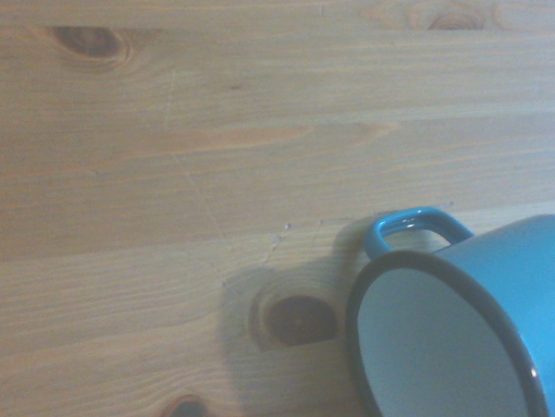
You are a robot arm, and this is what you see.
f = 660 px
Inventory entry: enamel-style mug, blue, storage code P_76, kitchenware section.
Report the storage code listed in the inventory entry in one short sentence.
The storage code is P_76.
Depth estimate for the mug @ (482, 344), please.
Approximately 200 mm
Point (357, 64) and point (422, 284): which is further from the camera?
Point (357, 64)
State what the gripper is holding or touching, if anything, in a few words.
Nothing visible; no gripper in view.
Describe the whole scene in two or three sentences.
A blue mug with a dark rim and a pale interior lies on its side at the lower right, partly cut off by the edge of the photo. It rests on a light wooden surface with visible grain, several dark knots and a few scratches. The mug casts a soft shadow to its left.
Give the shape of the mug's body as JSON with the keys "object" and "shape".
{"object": "mug", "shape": "cylindrical"}
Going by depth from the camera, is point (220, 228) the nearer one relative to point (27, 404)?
Nope
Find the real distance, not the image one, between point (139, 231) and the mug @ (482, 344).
Approximately 126 mm
